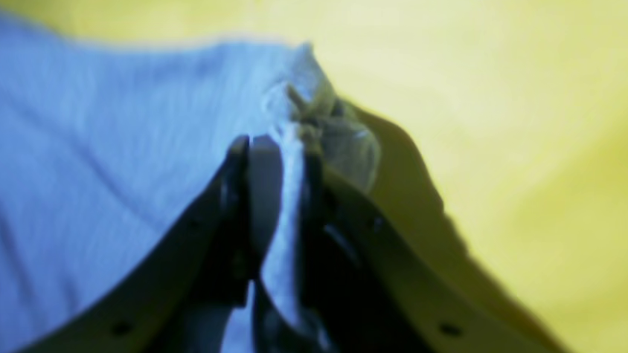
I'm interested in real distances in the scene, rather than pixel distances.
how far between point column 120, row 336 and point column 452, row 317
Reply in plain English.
The segment joining point column 120, row 336 and point column 452, row 317 has a length of 4.8 cm.
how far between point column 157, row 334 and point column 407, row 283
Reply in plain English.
The segment joining point column 157, row 334 and point column 407, row 283 has a length of 4.0 cm.
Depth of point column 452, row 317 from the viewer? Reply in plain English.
Point column 452, row 317 sits 6.3 cm from the camera.
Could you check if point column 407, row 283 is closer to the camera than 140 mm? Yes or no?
Yes.
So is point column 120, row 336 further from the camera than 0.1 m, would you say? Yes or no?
No.
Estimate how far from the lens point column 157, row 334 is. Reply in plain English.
The distance between the lens and point column 157, row 334 is 5.5 cm.
